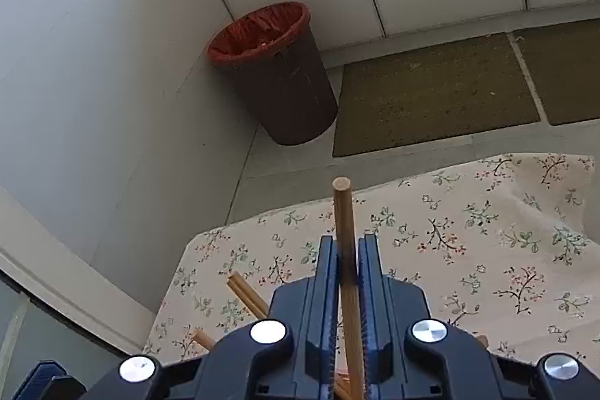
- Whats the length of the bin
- 363 mm.
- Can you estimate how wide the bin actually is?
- 220 mm.
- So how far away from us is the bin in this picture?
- 865 mm.
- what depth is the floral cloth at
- 432 mm.
